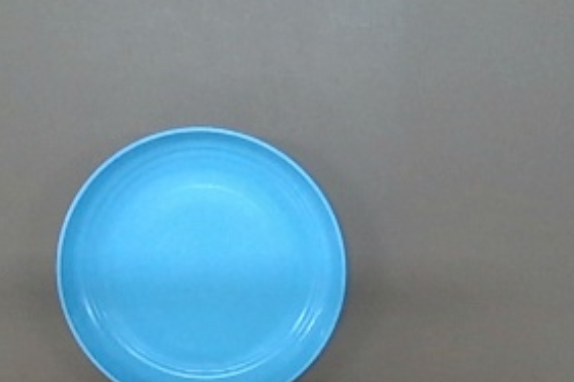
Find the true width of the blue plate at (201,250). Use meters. ~0.197 m
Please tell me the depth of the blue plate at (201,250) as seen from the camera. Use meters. ~0.555 m
